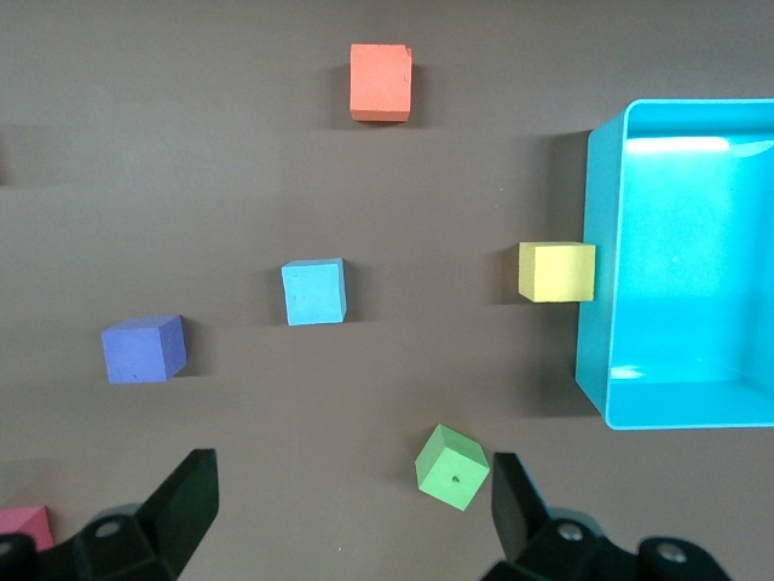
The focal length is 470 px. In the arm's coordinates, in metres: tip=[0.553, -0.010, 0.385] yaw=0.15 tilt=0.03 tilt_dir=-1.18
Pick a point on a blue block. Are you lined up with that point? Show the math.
Blue block: pixel (143, 347)
Where the gripper would land: (375, 295)
Gap right in the picture ≈ -0.248 m
Gap up in the picture ≈ -0.043 m
Picture right, in the arm's axes = (cos(yaw), sin(yaw)) = (cos(0.15), sin(0.15)) = (0.989, 0.149)
Picture up, in the arm's axes = (-sin(yaw), cos(yaw)) = (-0.149, 0.989)
Move = gap right × picture right + gap up × picture up = -0.248 × (0.989, 0.149) + (-0.043) × (-0.149, 0.989) = (-0.239, -0.079) m
Target = tip + move = (0.553, -0.010) + (-0.239, -0.079) = (0.314, -0.089) m
Distance to move = √((-0.239)² + (-0.079)²) = 0.252 m
Lined up (within 0.02 m)? 0.252 ≥ 0.02, so no
